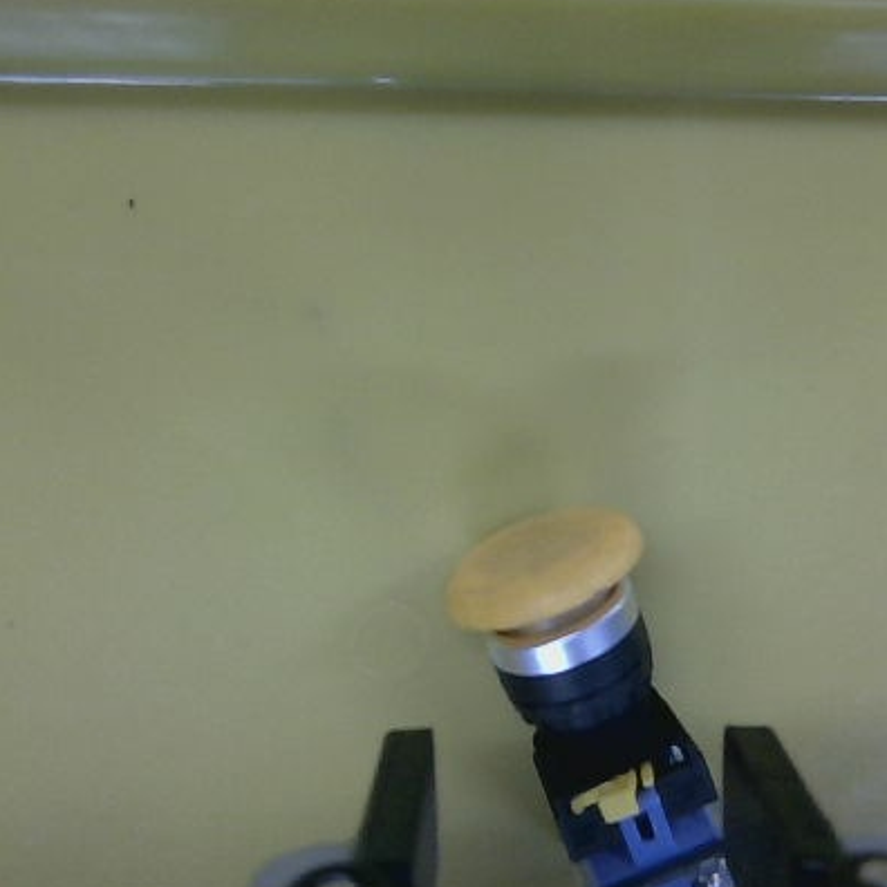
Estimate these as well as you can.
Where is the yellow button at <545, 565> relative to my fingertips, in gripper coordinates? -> left by 0.4 centimeters, then up by 2.7 centimeters, then forward by 3.0 centimeters
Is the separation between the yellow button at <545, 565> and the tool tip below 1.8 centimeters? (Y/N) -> N
